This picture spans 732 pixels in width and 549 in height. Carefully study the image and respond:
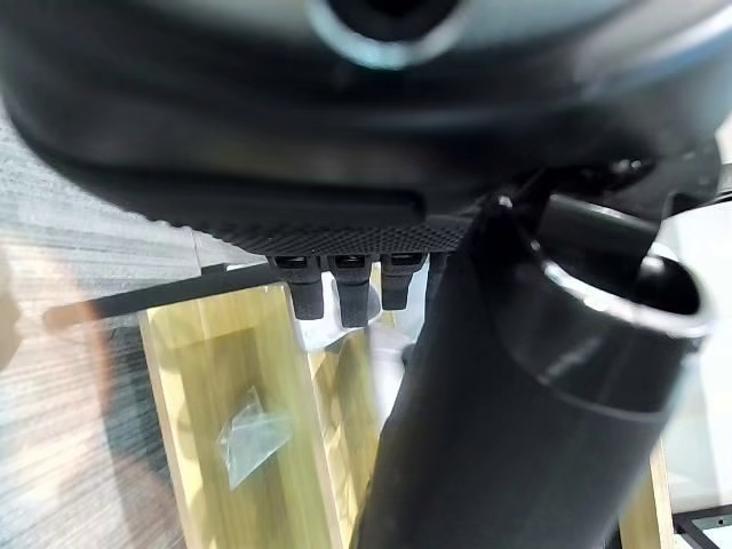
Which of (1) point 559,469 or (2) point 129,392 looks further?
(2) point 129,392

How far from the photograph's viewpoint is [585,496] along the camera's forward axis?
2.47 inches

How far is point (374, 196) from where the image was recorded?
60 mm

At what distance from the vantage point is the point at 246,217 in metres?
0.068

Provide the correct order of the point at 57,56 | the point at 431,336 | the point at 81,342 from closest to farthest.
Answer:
1. the point at 57,56
2. the point at 431,336
3. the point at 81,342

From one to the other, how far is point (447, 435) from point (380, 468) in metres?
0.029

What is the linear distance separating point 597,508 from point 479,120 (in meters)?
0.070

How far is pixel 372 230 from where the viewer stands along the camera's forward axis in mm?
79

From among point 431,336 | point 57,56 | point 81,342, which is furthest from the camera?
point 81,342

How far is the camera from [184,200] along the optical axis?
62 millimetres

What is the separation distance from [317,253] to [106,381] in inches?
22.67

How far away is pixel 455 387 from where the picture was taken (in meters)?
0.066

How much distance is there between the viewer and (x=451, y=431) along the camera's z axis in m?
0.068

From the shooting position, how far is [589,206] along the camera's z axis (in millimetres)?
53

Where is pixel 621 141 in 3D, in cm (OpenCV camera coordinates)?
(3.6, -2.2, 5.3)

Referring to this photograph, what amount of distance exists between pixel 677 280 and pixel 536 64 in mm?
46

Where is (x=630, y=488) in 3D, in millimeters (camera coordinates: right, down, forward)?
(45, 36, 63)

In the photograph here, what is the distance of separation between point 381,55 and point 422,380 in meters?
0.057

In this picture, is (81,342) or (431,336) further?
(81,342)

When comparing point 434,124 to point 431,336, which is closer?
point 434,124

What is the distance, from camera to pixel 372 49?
0.147ft

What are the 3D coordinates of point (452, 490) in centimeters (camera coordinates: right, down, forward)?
(1.4, 4.0, 6.9)

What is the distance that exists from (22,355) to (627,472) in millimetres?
573
